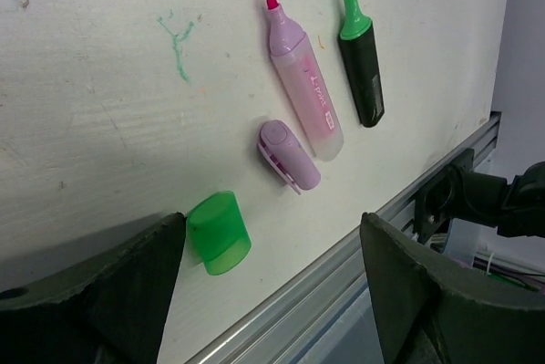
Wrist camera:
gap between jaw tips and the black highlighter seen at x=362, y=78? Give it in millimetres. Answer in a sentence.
The straight-line distance between the gripper tips and the black highlighter seen at x=362, y=78 is 129 millimetres.
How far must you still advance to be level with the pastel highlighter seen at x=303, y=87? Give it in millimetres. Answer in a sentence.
The axial distance from the jaws to the pastel highlighter seen at x=303, y=87 is 75 millimetres.
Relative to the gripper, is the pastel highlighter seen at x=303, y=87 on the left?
no
